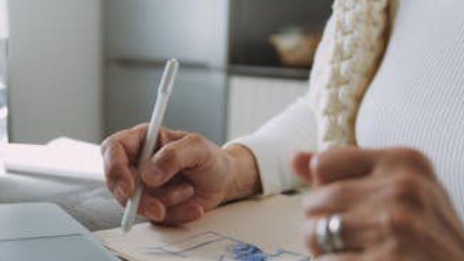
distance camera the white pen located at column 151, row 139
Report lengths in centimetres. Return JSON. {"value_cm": 80}
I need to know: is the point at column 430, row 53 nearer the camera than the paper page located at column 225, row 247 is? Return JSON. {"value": false}
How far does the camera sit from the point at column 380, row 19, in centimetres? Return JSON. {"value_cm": 97}
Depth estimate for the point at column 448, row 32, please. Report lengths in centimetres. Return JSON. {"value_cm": 88}
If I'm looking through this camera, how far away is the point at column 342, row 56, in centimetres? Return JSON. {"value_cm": 97}
